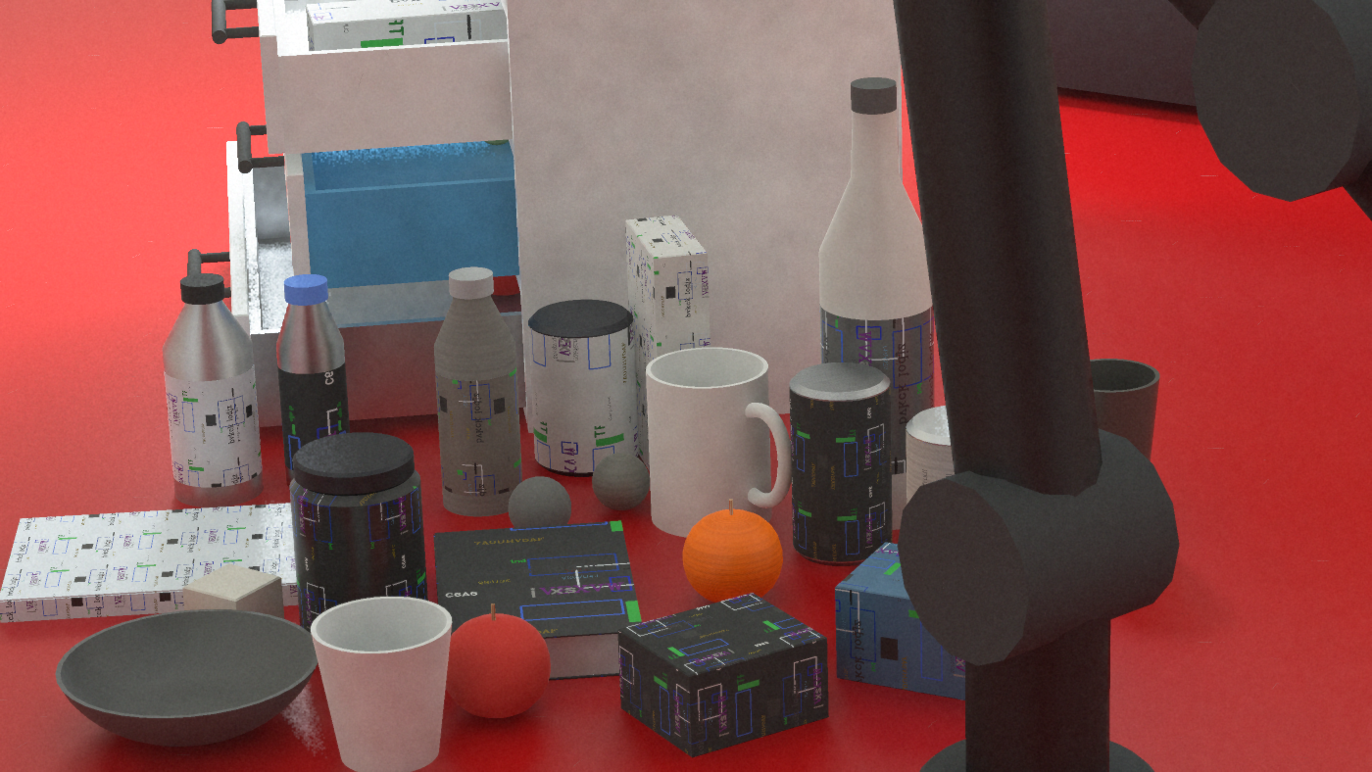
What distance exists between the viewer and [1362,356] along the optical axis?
2.69 meters

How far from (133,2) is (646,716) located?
1.97 m

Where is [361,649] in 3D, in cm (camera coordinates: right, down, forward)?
(-19.2, 15.6, 210.4)

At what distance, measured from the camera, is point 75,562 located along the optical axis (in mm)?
2347

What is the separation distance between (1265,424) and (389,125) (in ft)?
2.18

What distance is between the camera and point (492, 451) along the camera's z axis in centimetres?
242.7

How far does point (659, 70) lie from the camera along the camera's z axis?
2513 millimetres

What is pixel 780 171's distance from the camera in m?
2.55

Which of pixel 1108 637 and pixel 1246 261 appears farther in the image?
pixel 1246 261

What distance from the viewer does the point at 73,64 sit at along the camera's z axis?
3.65m

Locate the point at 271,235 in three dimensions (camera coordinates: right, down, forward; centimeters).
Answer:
(-35.0, -12.7, 300.8)

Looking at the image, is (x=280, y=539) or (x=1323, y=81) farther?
(x=280, y=539)

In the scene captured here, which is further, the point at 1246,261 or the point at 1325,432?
the point at 1246,261

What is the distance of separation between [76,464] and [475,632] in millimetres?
553

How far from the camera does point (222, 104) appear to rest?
3.48m

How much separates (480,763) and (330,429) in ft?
1.52

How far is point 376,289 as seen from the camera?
2869mm
